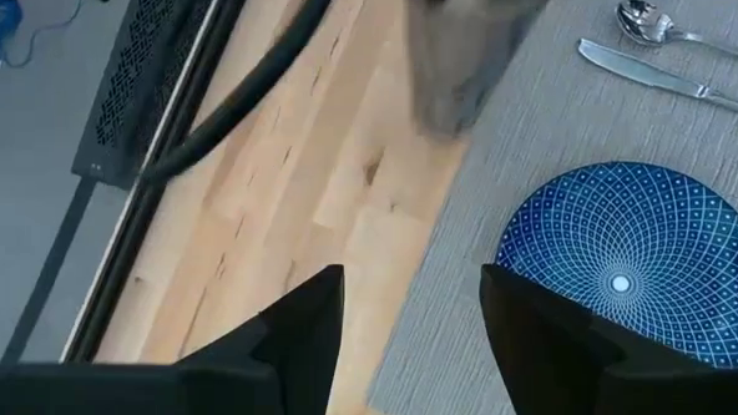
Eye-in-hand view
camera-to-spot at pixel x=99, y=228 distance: 143.9 cm
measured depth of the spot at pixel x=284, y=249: 43.9 cm
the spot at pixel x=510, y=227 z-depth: 39.0 cm
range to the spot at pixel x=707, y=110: 36.8 cm
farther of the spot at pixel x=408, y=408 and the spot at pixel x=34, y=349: The spot at pixel x=34, y=349
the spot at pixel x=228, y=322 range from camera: 44.1 cm
